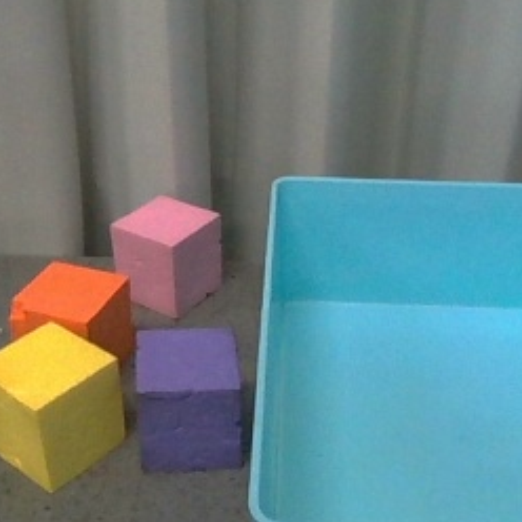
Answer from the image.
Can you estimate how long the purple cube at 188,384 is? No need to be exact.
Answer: It measures roughly 0.08 metres.
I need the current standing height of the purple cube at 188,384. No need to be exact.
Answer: Its top is 0.06 metres up.
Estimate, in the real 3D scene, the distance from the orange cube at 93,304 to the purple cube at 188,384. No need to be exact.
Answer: The distance is about 0.10 metres.
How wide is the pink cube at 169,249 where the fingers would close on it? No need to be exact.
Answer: Roughly 0.08 metres.
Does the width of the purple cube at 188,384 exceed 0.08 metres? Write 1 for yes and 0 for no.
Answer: 0
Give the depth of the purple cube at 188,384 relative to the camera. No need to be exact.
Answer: I'd estimate 0.46 metres.
